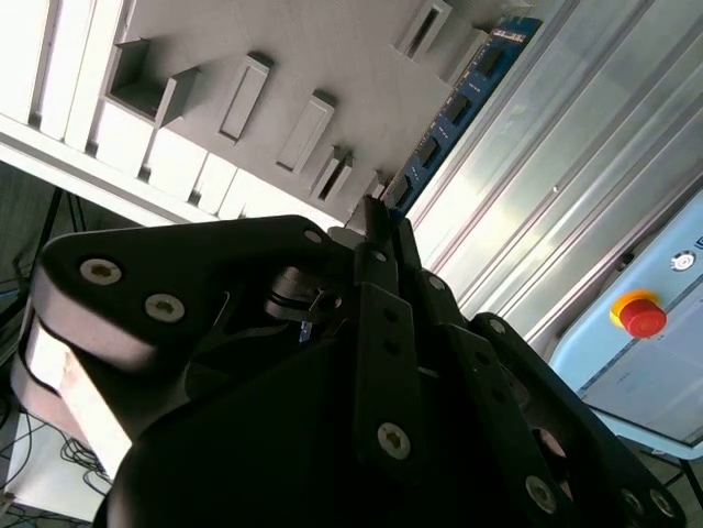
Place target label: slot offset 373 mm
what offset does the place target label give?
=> The label gives a slot offset of 373 mm.
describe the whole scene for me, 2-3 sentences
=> A black gripper fills the lower part of the view, with its tips at one end of a blue circuit board carrying dark chips. Behind it is a grey plate with raised slots and brackets, next to ribbed silver metal. On the right is a light blue device with a screen and a red button on a yellow base, and loose black cables show at the lower left.
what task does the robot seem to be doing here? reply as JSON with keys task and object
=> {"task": "gripping or placing a part at a fixture", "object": "blue circuit board that looks like a memory module"}
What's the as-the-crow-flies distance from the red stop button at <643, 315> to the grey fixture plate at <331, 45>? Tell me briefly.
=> Around 292 millimeters.
